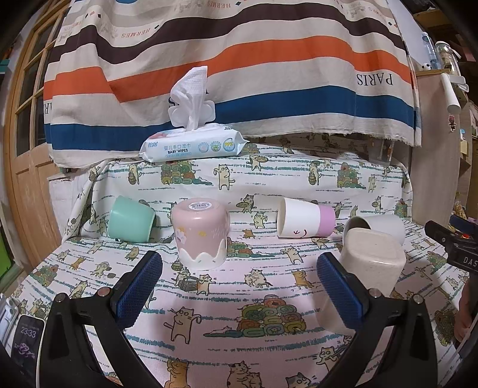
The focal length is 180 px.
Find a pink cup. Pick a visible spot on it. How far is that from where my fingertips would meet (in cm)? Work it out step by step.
Where the fingertips would meet: pixel (238, 247), depth ≈ 13.1 cm
Pink cup: pixel (201, 221), depth ≈ 24.3 cm
Forward = object depth - fingertip depth = 24.3 - 13.1 = 11.2 cm
Right of the fingertips ≈ -4.9 cm
Down from the fingertips ≈ -0.5 cm
Straight-line distance = √(forward² + right² + down²) = √(11.2² + (-4.9)² + (-0.5)²) = 12.2 cm
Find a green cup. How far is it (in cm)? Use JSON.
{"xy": [131, 218], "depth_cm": 31.5}
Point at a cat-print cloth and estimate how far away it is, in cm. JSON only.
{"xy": [239, 323], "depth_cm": 17.0}
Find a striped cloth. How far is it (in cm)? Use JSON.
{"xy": [291, 66], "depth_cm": 33.4}
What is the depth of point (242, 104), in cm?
39.3
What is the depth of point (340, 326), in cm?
13.5
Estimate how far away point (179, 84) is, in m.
0.301
